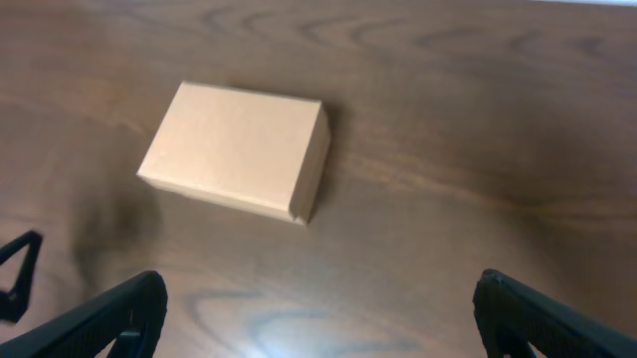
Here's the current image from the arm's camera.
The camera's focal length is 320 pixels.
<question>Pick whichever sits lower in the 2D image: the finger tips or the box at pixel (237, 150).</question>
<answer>The finger tips are lower in the 2D image.</answer>
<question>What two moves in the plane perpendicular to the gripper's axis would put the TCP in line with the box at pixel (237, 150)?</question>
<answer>Move the gripper 9.2cm left and 5.6cm down.</answer>
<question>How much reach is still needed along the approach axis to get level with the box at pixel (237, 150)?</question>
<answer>Roughly 28.1cm.</answer>
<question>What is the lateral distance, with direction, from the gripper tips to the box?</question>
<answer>Maybe 9.2cm left.</answer>
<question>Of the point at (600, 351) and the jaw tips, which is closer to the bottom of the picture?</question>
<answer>The point at (600, 351) is nearer the bottom of the picture than the jaw tips.</answer>
